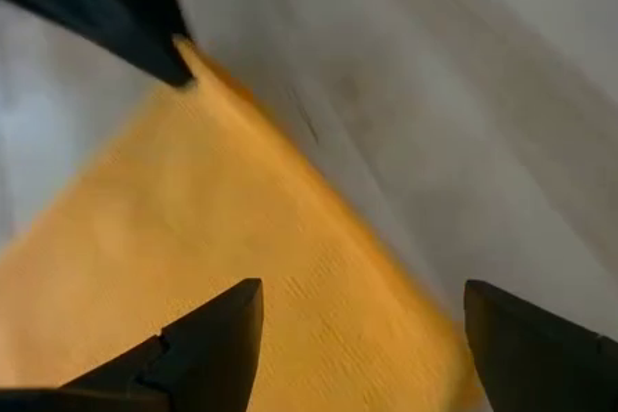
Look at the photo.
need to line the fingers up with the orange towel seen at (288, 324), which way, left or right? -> Going by the photo, left.
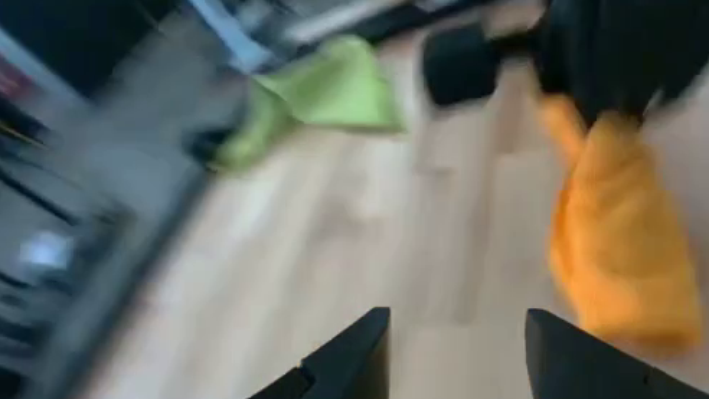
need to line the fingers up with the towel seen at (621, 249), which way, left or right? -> Going by the photo, right.
